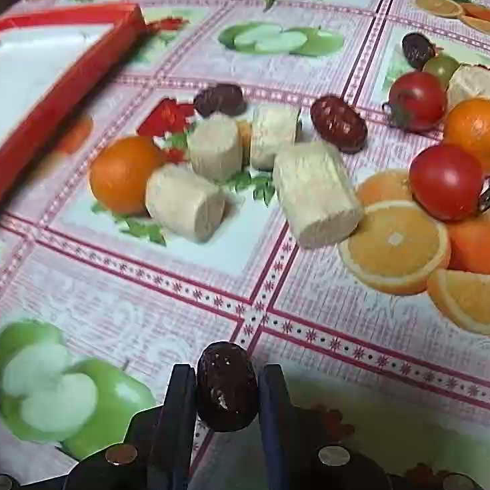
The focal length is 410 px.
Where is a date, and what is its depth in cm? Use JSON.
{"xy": [225, 390], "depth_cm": 11.7}
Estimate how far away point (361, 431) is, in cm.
12.6
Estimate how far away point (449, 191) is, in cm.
14.2
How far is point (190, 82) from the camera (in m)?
0.232
